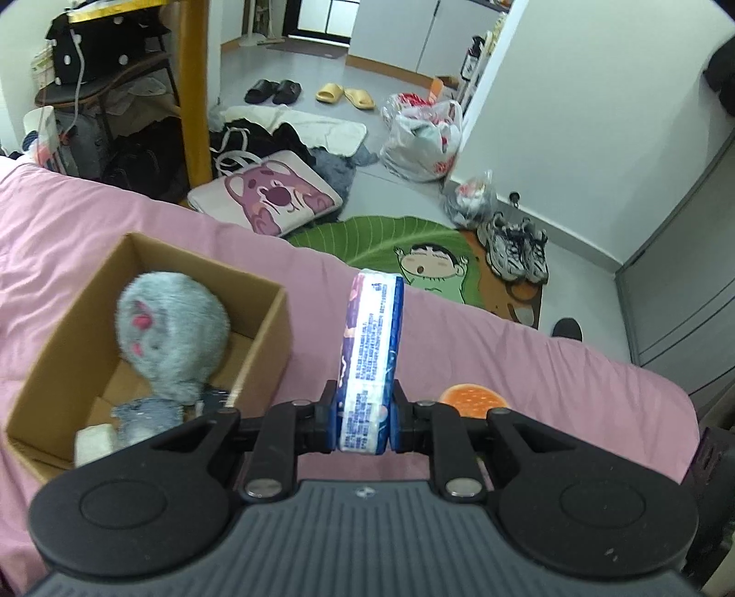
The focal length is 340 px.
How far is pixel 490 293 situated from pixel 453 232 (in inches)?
10.05

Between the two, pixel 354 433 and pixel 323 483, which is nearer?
pixel 323 483

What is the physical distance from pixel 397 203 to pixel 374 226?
16.8 cm

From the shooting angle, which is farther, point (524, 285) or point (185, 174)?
point (524, 285)

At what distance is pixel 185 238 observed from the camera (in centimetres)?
33.6

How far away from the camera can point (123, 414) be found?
221 millimetres

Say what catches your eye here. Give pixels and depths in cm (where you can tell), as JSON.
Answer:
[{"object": "pink bear cushion", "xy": [271, 197], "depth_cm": 90.8}, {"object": "green cartoon rug", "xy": [413, 248], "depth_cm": 105.9}, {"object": "grey plush toy", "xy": [172, 331], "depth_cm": 21.2}, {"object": "open cardboard box", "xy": [69, 321]}]

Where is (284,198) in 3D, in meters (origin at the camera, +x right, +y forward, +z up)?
(-0.227, 0.926, 0.312)

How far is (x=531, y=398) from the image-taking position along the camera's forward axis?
324mm

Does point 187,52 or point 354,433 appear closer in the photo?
point 354,433

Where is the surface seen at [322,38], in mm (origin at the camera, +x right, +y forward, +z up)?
(-340, 2159, 2213)

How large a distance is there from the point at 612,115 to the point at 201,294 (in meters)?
1.268

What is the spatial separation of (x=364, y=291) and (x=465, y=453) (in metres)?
0.075

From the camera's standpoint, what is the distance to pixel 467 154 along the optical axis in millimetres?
1114

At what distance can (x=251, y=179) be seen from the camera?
918 mm

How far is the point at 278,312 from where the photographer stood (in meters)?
0.223

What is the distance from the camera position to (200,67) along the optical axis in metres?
0.598

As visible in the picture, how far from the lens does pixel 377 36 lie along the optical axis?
5.622 feet
